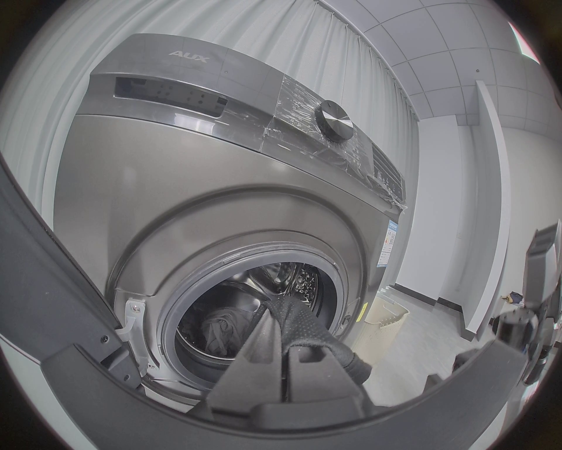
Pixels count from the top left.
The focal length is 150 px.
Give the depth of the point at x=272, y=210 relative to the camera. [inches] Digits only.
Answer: 6.9
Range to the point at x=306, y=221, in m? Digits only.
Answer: 0.200
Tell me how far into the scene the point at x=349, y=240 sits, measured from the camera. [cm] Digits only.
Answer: 24.5
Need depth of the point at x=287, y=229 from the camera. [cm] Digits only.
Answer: 19.0
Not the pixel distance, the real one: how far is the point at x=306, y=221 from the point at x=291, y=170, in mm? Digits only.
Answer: 70
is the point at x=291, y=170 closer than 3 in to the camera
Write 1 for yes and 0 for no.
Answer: 0
